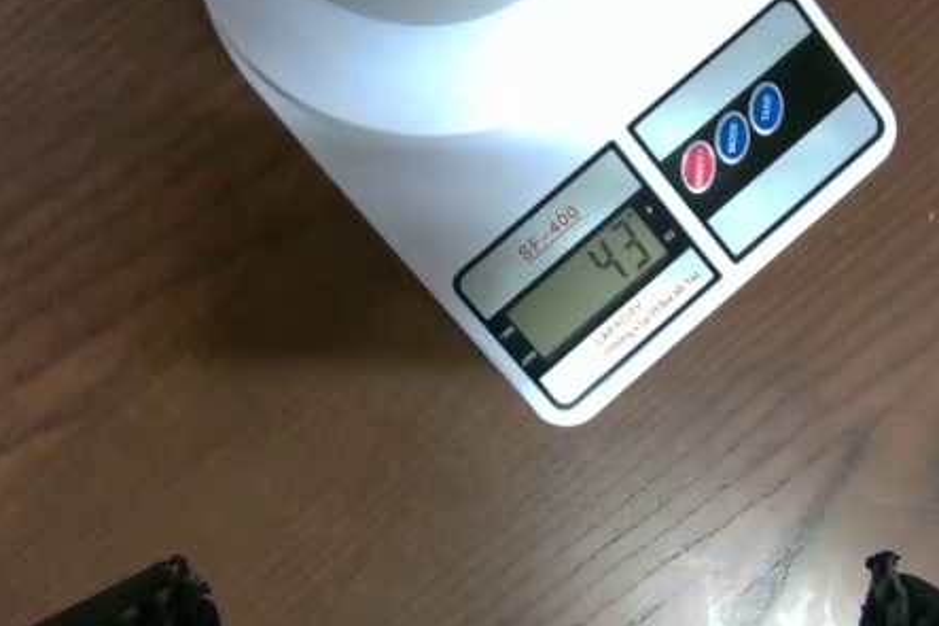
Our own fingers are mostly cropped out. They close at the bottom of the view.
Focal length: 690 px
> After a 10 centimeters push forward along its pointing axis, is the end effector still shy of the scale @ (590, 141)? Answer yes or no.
yes
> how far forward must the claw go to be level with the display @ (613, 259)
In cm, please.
about 13.9 centimeters
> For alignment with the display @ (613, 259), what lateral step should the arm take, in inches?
right by 0.9 inches
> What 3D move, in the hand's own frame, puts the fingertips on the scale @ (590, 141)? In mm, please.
right by 15 millimeters / up by 41 millimeters / forward by 151 millimeters
